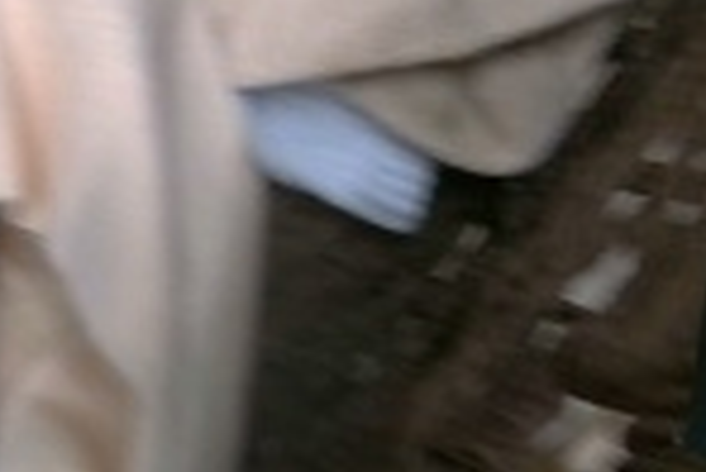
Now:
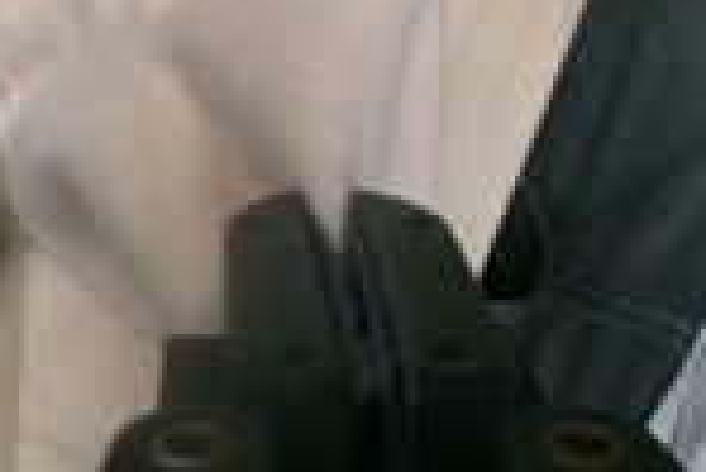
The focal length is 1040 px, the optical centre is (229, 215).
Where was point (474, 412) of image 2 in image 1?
on the gripper
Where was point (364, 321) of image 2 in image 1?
on the gripper
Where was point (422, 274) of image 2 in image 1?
on the gripper
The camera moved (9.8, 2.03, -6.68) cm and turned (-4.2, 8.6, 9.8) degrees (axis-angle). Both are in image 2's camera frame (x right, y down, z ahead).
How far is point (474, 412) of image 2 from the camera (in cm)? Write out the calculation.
In image 1: it moves with the camera, so can't triangulate
Depth ≈ 8.0 cm
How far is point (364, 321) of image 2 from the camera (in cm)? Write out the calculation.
In image 1: it moves with the camera, so can't triangulate
Depth ≈ 9.4 cm
